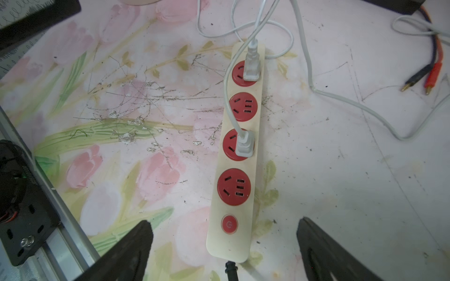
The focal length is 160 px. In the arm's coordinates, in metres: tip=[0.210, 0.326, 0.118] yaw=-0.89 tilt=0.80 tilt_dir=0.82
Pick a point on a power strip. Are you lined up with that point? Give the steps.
Power strip: pixel (228, 237)
Going straight down, the gripper lands at: (233, 213)
Error right in the picture ≈ -0.005 m
Error up in the picture ≈ -0.022 m
Picture right, in the arm's axes = (cos(yaw), sin(yaw)) = (cos(-0.89), sin(-0.89)) = (0.629, -0.777)
Picture up, in the arm's axes = (-sin(yaw), cos(yaw)) = (0.777, 0.629)
Move = error right * picture right + error up * picture up = -0.005 * (0.629, -0.777) + (-0.022) * (0.777, 0.629) = (-0.020, -0.010) m
Target = tip + move = (0.210, 0.326) + (-0.020, -0.010) = (0.190, 0.316) m
Length of the move = sqrt((-0.020)^2 + (-0.010)^2) = 0.022 m
Lined up (within 0.02 m)? 0.022 >= 0.02, so no
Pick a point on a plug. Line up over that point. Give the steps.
Plug: pixel (246, 139)
Going straight down, the gripper lands at: (233, 213)
Error right in the picture ≈ 0.016 m
Error up in the picture ≈ 0.066 m
Picture right, in the arm's axes = (cos(yaw), sin(yaw)) = (cos(-0.89), sin(-0.89)) = (0.629, -0.777)
Picture up, in the arm's axes = (-sin(yaw), cos(yaw)) = (0.777, 0.629)
Move = error right * picture right + error up * picture up = 0.016 * (0.629, -0.777) + 0.066 * (0.777, 0.629) = (0.061, 0.029) m
Target = tip + move = (0.210, 0.326) + (0.061, 0.029) = (0.271, 0.355) m
Length of the move = sqrt(0.061^2 + 0.029^2) = 0.068 m
Already lined up (within 0.02 m)? 0.068 >= 0.02, so no
